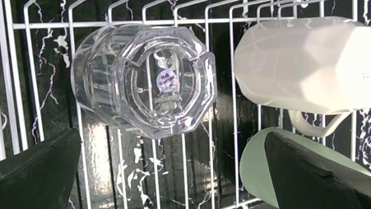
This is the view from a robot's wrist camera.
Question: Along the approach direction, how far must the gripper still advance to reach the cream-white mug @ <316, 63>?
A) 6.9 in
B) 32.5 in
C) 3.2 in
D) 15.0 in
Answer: C

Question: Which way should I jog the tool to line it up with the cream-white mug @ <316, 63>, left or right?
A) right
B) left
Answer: A

